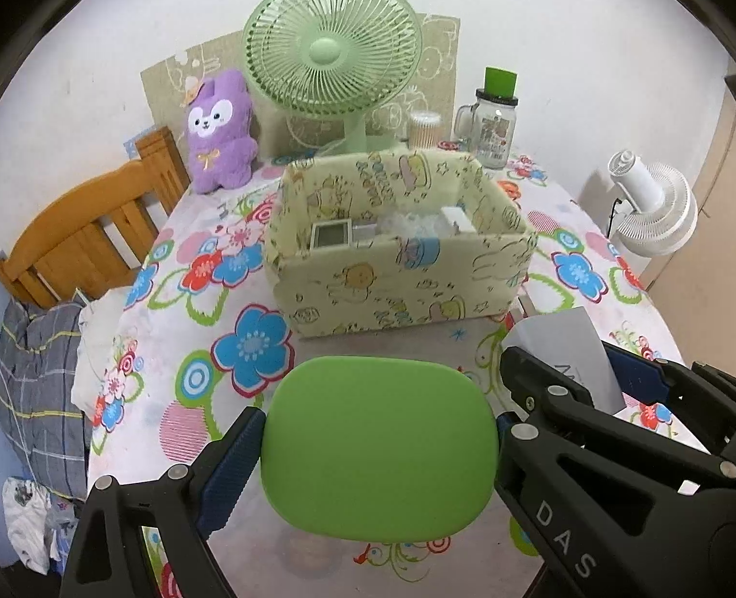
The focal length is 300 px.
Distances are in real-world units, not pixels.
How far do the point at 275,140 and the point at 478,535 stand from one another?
65.8cm

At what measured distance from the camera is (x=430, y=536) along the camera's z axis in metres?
0.079

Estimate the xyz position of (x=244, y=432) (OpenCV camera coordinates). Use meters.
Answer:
(-0.043, 0.045, 0.089)

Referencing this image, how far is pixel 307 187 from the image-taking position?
0.970ft

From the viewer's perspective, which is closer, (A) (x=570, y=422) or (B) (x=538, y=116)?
(A) (x=570, y=422)

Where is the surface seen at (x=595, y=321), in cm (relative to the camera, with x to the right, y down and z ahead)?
(24.8, 1.7, 25.4)

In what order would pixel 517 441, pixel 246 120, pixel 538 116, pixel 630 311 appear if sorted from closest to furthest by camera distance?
pixel 517 441, pixel 630 311, pixel 246 120, pixel 538 116

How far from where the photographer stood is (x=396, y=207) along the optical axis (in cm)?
32.5

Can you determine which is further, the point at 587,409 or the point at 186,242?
the point at 186,242

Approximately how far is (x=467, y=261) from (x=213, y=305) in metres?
0.258

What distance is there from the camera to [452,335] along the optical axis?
0.255 meters

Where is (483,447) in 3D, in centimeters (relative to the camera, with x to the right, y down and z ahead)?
(4.3, 5.4, 9.5)

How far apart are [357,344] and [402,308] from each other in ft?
0.171

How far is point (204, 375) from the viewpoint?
240mm

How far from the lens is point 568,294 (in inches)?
10.94

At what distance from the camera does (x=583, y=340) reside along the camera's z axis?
0.109 m

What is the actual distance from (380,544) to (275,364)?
0.169 metres

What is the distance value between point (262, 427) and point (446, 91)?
62.4 centimetres

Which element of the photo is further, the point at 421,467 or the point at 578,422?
the point at 421,467

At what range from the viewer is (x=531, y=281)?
0.292 m

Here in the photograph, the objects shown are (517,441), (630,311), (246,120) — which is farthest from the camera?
(246,120)

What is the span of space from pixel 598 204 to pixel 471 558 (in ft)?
3.249

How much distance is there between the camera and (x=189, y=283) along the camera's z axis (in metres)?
0.319
